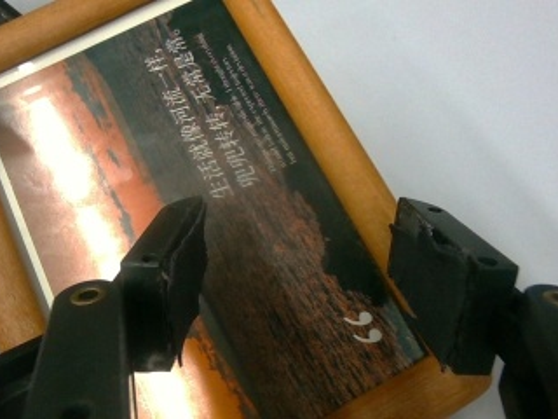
Need to know the nearer one: the point at [408, 185] or the point at [11, 241].
=> The point at [11, 241]
Along the viewing direction, how far away is the point at [401, 185]?
=> ~15.6 cm
Given the point at [208, 252] and the point at [525, 79], return the one closer to the camera.
=> The point at [208, 252]
Which object lies further away from the lens, the point at [281, 182] or the point at [386, 142]?
=> The point at [386, 142]
